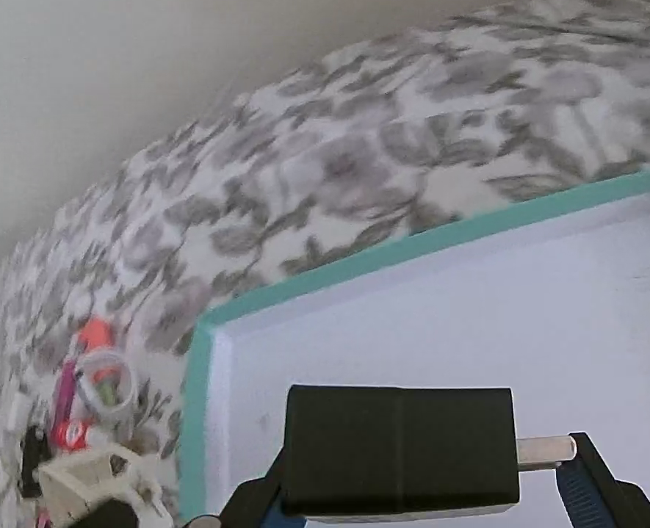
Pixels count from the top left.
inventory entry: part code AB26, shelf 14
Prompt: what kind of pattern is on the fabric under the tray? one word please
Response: floral

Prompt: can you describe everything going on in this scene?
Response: a gripper is holding a black block-shaped object with a metal prong, which looks like a plug adapter, over a white tray with a teal rim. the tray sits on a white fabric with a grey floral print. off to the left there's a cluttered pile of small items in red, purple, white and black, and a plain pale wall is behind.

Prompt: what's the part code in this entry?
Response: the part code is AB26.

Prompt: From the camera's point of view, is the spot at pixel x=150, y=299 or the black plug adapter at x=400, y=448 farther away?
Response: spot at pixel x=150, y=299

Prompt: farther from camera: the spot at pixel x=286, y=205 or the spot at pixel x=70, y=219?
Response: spot at pixel x=70, y=219

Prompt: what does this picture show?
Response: a gripper holding a black plug-like object above a white tray with a teal edge, with some small odds and ends lying off to the side.

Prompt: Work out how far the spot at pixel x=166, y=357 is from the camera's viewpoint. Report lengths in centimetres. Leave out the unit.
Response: 31.0

